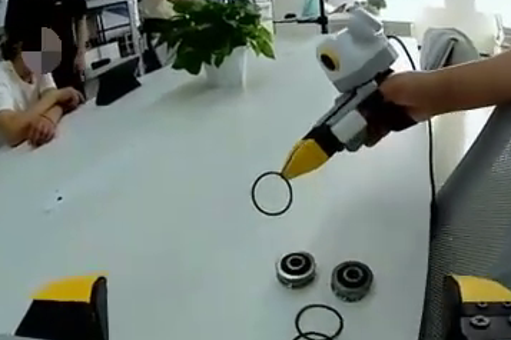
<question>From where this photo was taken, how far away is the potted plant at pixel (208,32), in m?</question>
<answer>Looks like 0.838 m.</answer>
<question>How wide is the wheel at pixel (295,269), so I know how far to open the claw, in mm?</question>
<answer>That'd be about 39 mm.</answer>
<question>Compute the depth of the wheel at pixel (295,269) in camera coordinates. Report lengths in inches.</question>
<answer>It's 11.3 in away.</answer>
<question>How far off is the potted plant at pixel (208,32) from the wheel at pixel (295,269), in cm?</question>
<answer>I get 75.6 cm.</answer>
